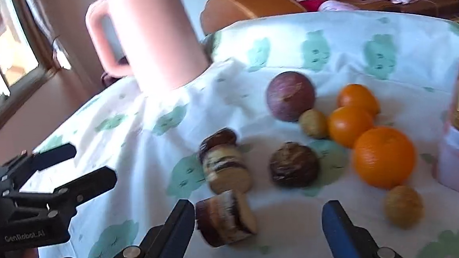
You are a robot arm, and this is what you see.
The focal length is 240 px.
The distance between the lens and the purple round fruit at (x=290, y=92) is 21.1 centimetres.
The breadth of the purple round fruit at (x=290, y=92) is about 4.7 centimetres.
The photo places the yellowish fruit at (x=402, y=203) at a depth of 12.4 centimetres.
